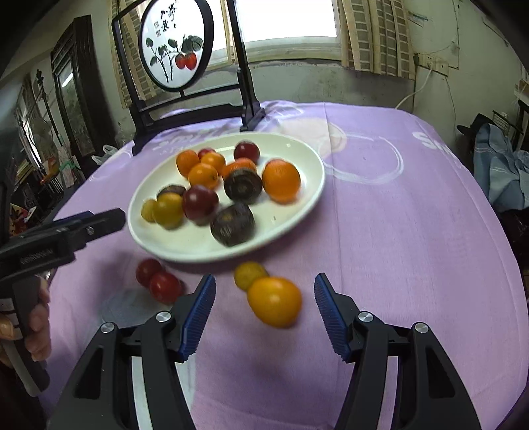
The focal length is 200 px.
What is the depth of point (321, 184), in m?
0.199
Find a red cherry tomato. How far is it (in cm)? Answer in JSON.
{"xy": [166, 288], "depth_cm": 15.3}
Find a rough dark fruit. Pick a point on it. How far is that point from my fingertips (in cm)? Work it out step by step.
Where the fingertips would meet: pixel (267, 281), depth ≈ 12.9 cm
Rough dark fruit: pixel (234, 224), depth ≈ 18.3 cm
Ahead = object depth − fingertip depth = 18.3 − 12.9 = 5.4 cm
Right of the fingertips ≈ -3.0 cm
Down from the fingertips ≈ -3.7 cm
Straight-line distance = √(ahead² + right² + down²) = √(5.4² + (-3.0)² + (-3.7)²) = 7.2 cm
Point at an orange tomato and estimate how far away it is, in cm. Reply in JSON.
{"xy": [274, 299], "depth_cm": 13.0}
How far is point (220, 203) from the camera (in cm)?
24.5
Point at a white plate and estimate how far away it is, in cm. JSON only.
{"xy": [188, 244], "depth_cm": 20.4}
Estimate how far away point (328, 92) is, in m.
0.821
